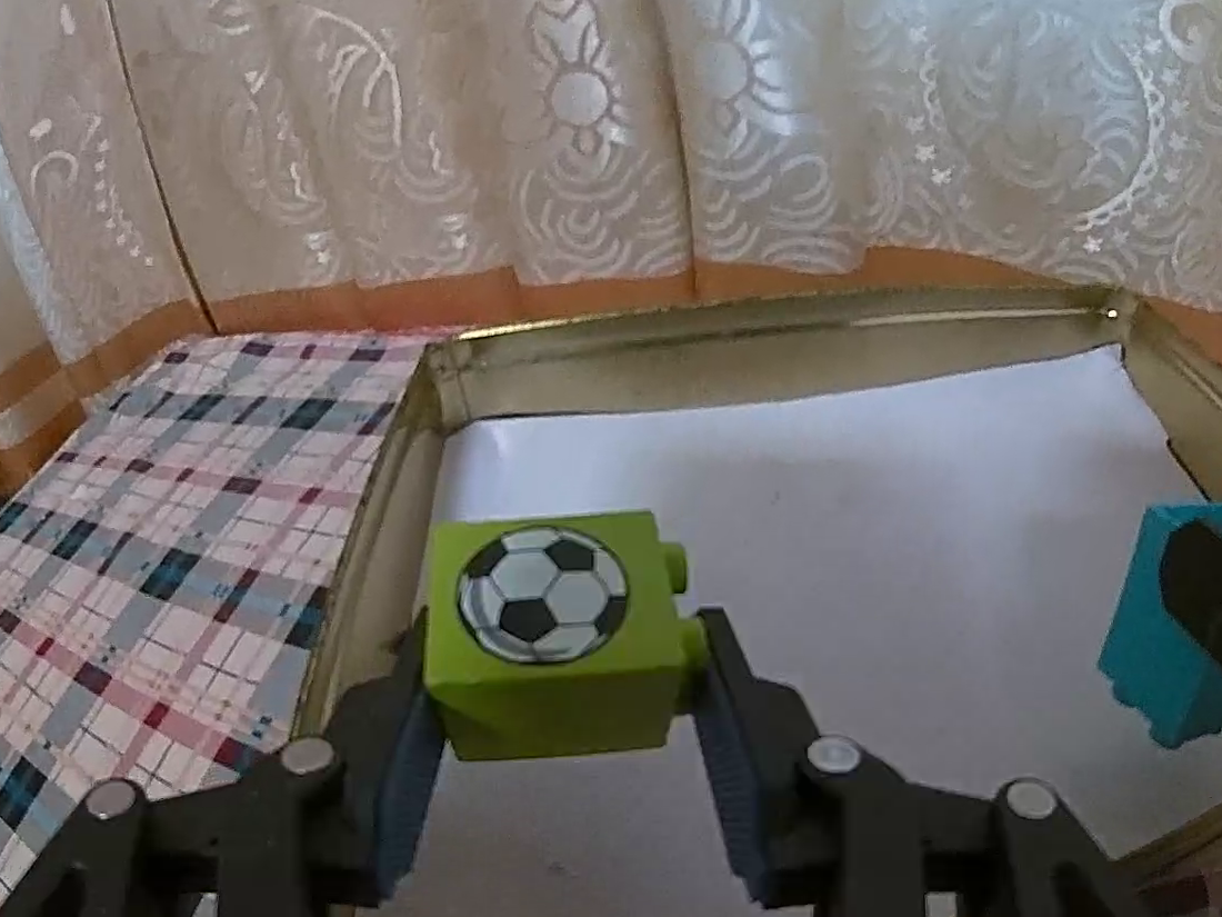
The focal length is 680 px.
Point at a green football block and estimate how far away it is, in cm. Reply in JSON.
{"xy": [556, 646], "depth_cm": 9.7}
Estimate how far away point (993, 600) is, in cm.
16.5
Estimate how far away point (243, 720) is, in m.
0.17
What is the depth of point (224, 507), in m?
0.26
